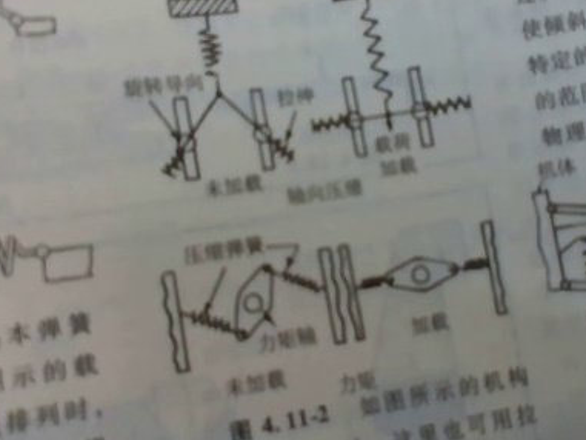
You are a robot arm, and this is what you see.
Input: Please report the distance between the lens and the point at x=257, y=37. Measure in inches. Digits only.
Output: 5.0
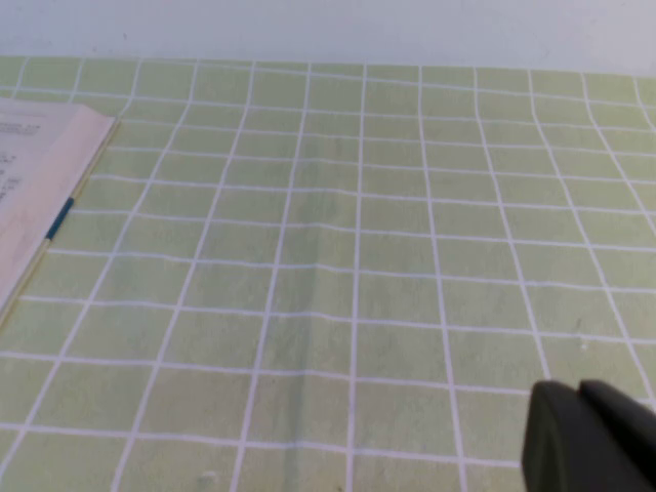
Input: Please report the distance between the lens and the point at x=153, y=170. Measure in inches. Digits only.
Output: 17.4
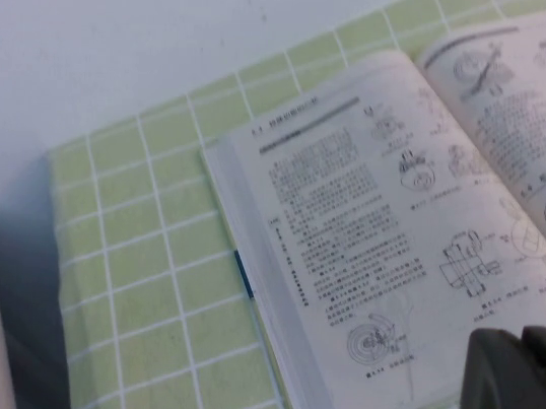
Input: Please report the distance between the lens and the point at x=247, y=87. Measure in inches. Digits only.
Output: 22.8
